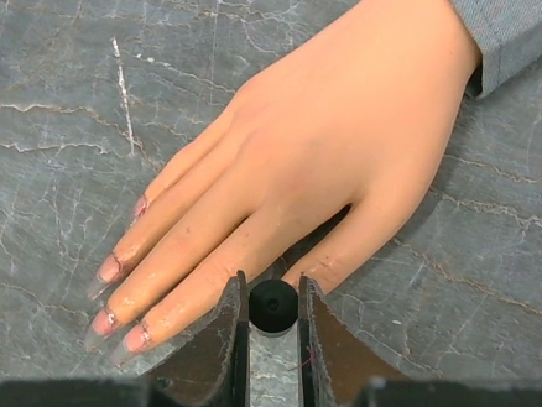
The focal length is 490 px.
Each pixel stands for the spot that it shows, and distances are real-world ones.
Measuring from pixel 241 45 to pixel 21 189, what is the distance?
0.13 metres

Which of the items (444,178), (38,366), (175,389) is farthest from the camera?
(38,366)

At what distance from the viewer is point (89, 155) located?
23.5 cm

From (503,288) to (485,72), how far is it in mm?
79

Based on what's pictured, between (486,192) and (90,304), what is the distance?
0.567 ft

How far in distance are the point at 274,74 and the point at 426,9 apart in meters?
0.06

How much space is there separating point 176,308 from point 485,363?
0.12 m

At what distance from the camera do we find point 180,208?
0.637ft

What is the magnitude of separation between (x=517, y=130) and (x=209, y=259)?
13.1cm

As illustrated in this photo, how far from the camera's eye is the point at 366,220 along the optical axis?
17.3 centimetres

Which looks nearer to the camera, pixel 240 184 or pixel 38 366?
pixel 240 184

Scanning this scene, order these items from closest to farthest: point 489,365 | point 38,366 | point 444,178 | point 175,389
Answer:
point 175,389 → point 489,365 → point 444,178 → point 38,366

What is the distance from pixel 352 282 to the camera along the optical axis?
18.9 centimetres

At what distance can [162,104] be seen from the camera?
9.15 inches

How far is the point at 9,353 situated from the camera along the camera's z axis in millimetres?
217

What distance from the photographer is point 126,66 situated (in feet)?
0.80

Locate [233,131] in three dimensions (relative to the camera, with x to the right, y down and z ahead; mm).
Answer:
(-15, -28, 193)

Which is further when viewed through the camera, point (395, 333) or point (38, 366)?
point (38, 366)

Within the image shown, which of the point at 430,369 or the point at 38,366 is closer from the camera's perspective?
the point at 430,369

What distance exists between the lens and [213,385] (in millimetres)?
73

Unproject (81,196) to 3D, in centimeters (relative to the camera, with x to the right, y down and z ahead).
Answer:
(-8.9, -0.3, 23.0)

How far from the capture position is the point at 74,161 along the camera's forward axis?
0.774 ft

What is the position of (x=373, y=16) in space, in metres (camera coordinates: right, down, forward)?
(0.038, -0.069, 0.180)
